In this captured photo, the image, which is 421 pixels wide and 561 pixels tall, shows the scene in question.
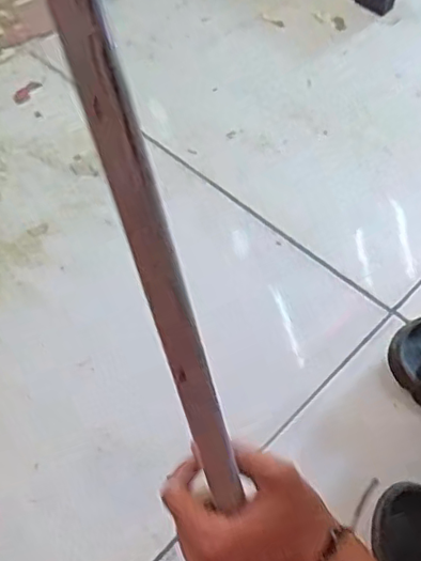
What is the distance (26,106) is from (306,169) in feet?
1.184

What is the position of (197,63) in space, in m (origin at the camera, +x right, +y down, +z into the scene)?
(-0.016, -0.275, 0.867)

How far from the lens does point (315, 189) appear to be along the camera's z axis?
75.7 cm

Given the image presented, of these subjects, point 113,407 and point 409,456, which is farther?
point 409,456

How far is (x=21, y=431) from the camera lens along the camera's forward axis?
0.577m

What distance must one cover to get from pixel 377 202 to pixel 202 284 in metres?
0.228

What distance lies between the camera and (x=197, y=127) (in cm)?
79.7

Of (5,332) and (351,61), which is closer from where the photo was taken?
(5,332)

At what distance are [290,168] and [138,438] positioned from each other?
0.379m

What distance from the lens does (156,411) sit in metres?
0.591

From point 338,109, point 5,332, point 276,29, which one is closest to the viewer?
point 5,332

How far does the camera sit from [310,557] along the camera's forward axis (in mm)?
342

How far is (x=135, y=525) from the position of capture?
0.533 m

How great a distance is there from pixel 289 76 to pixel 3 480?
60.4 cm

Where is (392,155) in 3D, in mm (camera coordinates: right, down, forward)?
(222, -146, 779)

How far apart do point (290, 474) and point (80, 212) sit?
0.459 meters

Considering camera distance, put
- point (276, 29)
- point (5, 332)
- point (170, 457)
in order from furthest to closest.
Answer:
1. point (276, 29)
2. point (5, 332)
3. point (170, 457)

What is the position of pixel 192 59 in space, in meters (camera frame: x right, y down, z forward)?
(-0.022, -0.282, 0.872)

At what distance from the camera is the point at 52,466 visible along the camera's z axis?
1.842ft

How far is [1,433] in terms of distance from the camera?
1.891ft

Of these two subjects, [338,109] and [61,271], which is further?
[338,109]

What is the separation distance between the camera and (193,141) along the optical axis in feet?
2.569

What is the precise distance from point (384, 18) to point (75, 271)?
1.862ft
